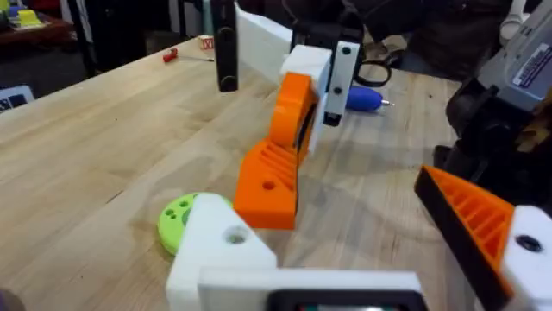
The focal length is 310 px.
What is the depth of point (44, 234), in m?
0.344
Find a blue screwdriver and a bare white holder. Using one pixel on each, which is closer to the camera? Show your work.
Blue screwdriver: at (364, 98), depth ≈ 62.2 cm
Bare white holder: at (219, 250), depth ≈ 10.3 cm
Comparison: 10.3 < 62.2
Closer to the camera: bare white holder
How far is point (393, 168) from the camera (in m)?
0.497
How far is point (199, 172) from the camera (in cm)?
45.1
